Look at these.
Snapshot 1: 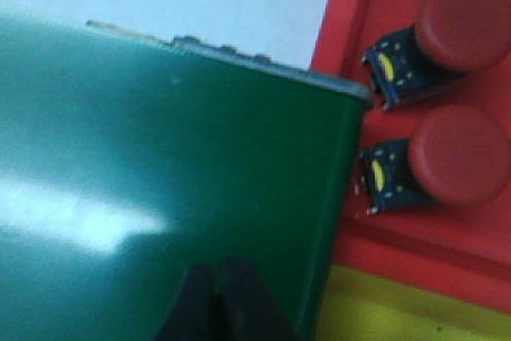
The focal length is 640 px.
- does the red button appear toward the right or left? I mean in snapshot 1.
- right
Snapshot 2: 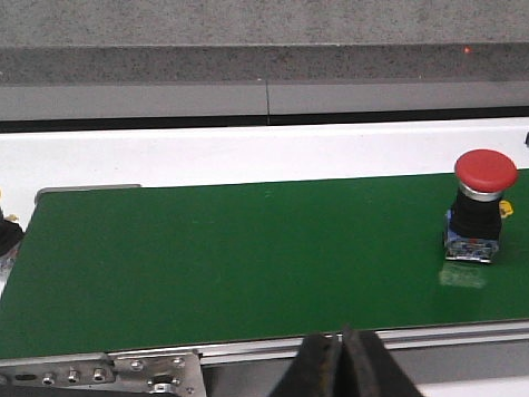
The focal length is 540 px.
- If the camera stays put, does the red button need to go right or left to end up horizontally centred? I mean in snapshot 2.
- left
